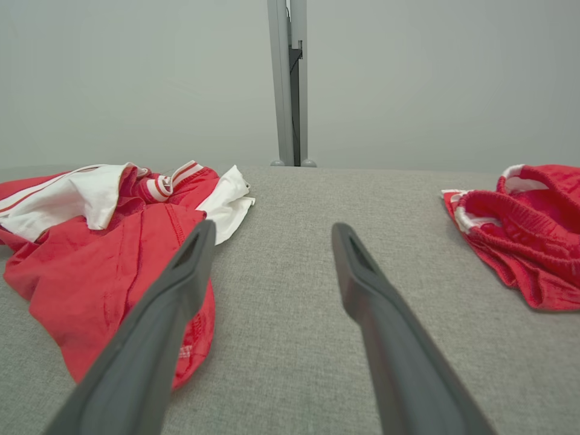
The spot at pixel (501, 232) has a depth from the camera of 24.7 cm.
Looking at the spot at pixel (326, 397) and the spot at pixel (60, 355), the one further back is the spot at pixel (60, 355).
From the spot at pixel (60, 355) to the spot at pixel (264, 123) it is 60.3 cm.
The spot at pixel (431, 234) lies at roughly 27.2 cm from the camera.
The real-world distance between the spot at pixel (326, 397) and the spot at pixel (501, 232) is approximately 19.7 cm.
Seen from the camera, the spot at pixel (367, 188) lies at a depth of 35.8 cm.
The distance from the camera to the spot at pixel (264, 123) is 69.1 cm.
The Euclidean distance from the spot at pixel (431, 234) to the spot at pixel (367, 188) measures 10.5 cm.
